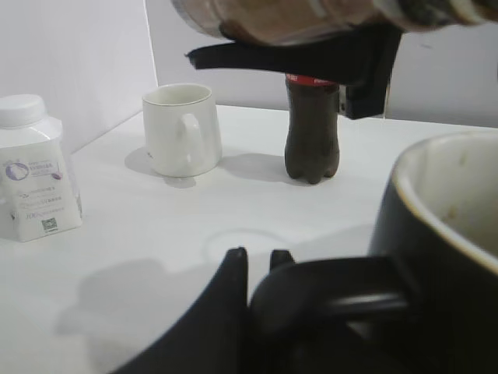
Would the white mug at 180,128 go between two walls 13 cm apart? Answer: Yes.
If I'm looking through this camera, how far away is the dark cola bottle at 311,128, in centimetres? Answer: 39.6 cm.
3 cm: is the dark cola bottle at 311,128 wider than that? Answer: Yes.
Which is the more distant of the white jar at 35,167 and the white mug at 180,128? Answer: The white mug.
